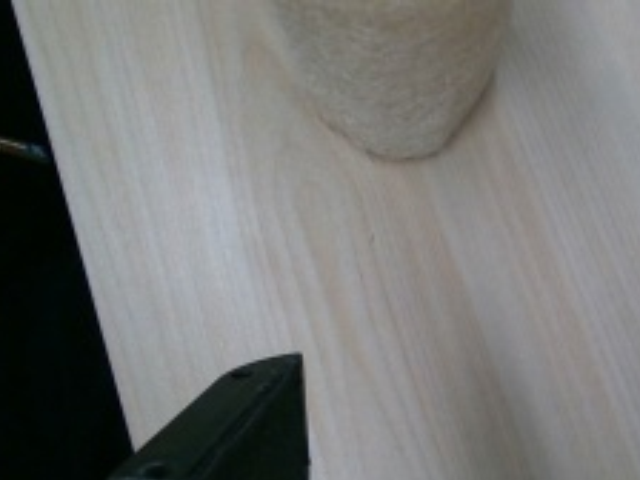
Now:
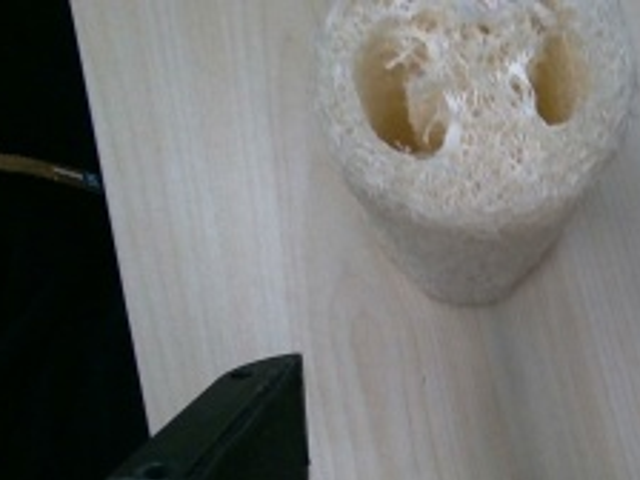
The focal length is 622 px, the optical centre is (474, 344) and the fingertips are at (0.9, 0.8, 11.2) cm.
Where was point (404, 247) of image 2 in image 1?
[333, 78]
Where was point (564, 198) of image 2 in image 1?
out of view
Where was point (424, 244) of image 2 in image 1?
[349, 51]
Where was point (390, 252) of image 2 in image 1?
[324, 112]
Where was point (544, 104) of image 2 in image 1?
out of view
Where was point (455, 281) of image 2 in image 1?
[391, 123]
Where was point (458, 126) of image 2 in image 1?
out of view
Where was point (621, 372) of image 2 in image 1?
[574, 226]
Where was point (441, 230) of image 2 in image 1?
[358, 12]
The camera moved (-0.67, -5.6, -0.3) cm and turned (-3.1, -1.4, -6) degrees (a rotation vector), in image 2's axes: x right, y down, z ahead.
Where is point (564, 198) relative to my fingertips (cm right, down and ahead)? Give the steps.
Same point in image 1: out of view, so can't triangulate
Depth ≈ 11.8 cm
Right of the camera = (x - centre x) * depth / focal length = (564 - 474) * 11.8 / 622 = 1.7 cm
Down from the camera = (y - centre y) * depth / focal length = (198 - 344) * 11.8 / 622 = -2.8 cm
From the fingertips = (right, down, depth) - fingertips = (1.7, -2.8, 11.8) - (0.9, 0.8, 11.2) = (0.8, -3.6, 0.6) cm
Is that point where the fingertips would close? no
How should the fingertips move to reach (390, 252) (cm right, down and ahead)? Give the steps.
Same point in image 1: (324, 112)
Lens distortion: small
Corrected for the turn = (324, 112) rotated by (3.1, 1.4, 6) degrees = (364, 60)
Parallax in y = 60 - 252 = -192 px
Pixels from centre = 60 - 344 = -284 px
Depth = (focal length * move down - pixels from centre * move ahead) / parallax = (622 * (-5.6) - (-284) * (-0.3)) / (-192) = (-3483.2 - 85.2) / (-192) = -3568.4 / (-192) = 18.6 cm
Right of the camera = (x - centre x) * depth / focal length = (390 - 474) * 18.6 / 622 = -2.5 cm
Down from the camera = (y - centre y) * depth / focal length = (252 - 344) * 18.6 / 622 = -2.8 cm
From the fingertips = (right, down, depth) - fingertips = (-2.5, -2.8, 18.6) - (0.9, 0.8, 11.2) = (-3.4, -3.6, 7.4) cm
Is that point where the fingertips would close? no
